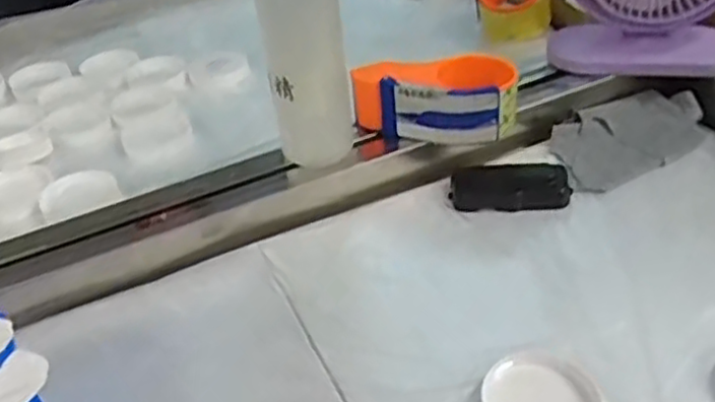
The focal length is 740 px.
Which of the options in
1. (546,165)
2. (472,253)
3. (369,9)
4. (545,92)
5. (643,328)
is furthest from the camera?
(369,9)

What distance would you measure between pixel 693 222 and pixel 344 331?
12.18 inches

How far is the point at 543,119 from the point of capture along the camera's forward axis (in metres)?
0.80

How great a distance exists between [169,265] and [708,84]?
0.56 meters

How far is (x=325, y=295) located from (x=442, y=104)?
0.678 ft

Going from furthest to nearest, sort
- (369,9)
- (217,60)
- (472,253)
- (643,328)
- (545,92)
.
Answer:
(369,9)
(217,60)
(545,92)
(472,253)
(643,328)

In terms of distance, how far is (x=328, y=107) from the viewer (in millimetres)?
659

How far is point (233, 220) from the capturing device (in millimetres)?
666

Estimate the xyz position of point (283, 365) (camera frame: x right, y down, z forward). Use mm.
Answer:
(-57, 127, 566)

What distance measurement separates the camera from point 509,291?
0.59 m

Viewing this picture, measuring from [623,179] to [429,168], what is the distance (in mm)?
186

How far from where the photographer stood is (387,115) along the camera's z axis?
714 mm

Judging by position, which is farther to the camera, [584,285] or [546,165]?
[546,165]

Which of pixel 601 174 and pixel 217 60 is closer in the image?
pixel 601 174

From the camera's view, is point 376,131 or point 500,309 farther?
point 376,131

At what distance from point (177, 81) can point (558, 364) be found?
633 millimetres

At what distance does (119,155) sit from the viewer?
847 millimetres

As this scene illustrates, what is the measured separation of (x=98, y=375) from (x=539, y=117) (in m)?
0.51

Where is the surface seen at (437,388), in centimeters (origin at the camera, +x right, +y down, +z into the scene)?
(5.7, 13.3, 52.3)

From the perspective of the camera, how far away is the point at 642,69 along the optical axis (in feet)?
2.61

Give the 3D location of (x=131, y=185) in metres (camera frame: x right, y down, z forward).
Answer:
(-0.245, -0.017, 0.799)

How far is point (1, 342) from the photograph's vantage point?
17.26 inches

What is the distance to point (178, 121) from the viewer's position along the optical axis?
840 millimetres
